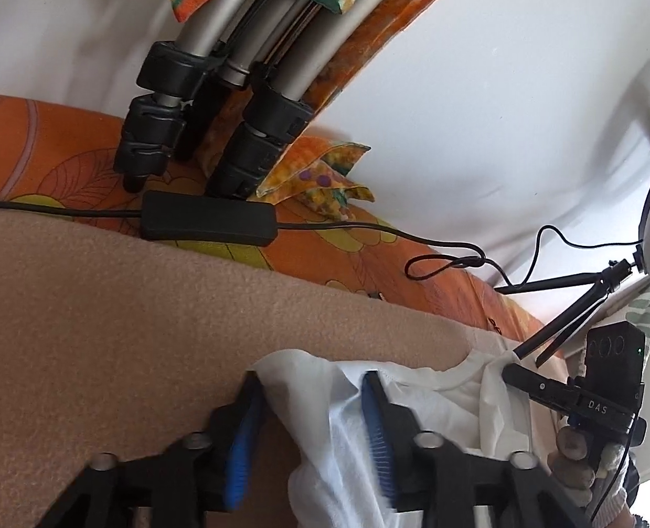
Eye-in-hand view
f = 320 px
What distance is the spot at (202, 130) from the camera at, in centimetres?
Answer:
16.4
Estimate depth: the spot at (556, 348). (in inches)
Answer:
14.4
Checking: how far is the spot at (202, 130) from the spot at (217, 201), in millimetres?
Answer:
51
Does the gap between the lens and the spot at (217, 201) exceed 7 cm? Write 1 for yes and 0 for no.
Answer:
1
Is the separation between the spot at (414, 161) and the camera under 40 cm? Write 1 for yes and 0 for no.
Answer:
1
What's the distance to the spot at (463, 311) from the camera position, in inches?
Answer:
11.8
